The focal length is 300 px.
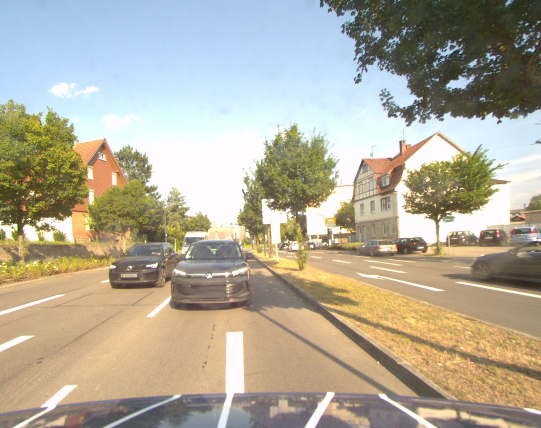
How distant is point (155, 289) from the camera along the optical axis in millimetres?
9726

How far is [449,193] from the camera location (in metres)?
22.8

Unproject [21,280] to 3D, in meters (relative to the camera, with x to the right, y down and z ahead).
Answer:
(-10.92, 2.83, 11.42)

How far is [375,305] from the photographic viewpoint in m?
6.95

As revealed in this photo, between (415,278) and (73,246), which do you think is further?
(73,246)

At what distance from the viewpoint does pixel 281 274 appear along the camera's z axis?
13185mm

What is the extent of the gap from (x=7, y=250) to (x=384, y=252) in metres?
28.7

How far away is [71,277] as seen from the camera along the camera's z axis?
559 inches

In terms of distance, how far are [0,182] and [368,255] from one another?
26104mm

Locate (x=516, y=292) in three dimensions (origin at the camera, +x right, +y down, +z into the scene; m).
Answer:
(6.80, 2.26, 9.15)

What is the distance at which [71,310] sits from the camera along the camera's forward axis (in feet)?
22.7

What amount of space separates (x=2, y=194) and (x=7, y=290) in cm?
527

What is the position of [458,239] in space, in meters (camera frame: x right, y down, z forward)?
(17.65, 2.60, 30.99)

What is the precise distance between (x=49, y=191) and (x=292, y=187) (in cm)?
1242

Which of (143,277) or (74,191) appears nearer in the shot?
(143,277)

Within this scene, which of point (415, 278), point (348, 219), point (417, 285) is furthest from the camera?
point (348, 219)

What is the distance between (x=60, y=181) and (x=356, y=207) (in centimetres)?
3846

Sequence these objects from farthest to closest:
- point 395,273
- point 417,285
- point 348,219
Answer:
point 348,219 → point 395,273 → point 417,285

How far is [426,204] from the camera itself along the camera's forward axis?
81.9 feet

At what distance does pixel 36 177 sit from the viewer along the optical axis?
13.8m

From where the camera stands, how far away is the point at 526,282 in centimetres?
907

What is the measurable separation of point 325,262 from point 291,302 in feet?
44.3
